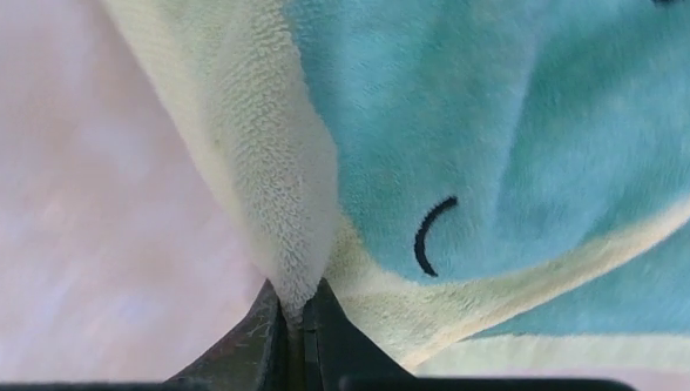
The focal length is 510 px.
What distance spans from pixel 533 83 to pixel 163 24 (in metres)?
0.109

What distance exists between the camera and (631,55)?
0.150 m

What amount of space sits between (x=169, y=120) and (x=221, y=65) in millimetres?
29

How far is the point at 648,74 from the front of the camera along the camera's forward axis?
0.150 meters

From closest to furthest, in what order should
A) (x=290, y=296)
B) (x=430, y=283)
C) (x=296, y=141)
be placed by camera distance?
(x=290, y=296) < (x=296, y=141) < (x=430, y=283)

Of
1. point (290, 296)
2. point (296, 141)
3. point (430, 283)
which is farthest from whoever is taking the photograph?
point (430, 283)

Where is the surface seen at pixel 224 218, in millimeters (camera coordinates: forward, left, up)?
(167, 40, -8)

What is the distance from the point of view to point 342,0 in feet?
0.466

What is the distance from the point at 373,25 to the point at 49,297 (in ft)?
0.470

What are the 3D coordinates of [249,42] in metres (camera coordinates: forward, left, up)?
(0.139, 0.026, 0.042)

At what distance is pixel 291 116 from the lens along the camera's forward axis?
0.467 ft

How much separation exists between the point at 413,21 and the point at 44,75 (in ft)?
0.374

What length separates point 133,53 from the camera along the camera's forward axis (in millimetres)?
153

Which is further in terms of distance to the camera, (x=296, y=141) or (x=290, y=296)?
(x=296, y=141)

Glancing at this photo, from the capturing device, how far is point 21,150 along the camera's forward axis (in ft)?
0.522

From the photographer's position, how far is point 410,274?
0.536 feet

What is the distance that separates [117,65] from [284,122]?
0.058 meters

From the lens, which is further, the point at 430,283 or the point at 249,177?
the point at 430,283

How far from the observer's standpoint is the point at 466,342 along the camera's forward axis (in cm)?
17.7

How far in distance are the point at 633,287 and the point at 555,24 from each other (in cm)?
9.2

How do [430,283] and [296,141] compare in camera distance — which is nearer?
[296,141]

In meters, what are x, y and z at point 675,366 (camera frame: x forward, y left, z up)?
(0.184, -0.118, -0.061)

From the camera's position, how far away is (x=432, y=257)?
161mm
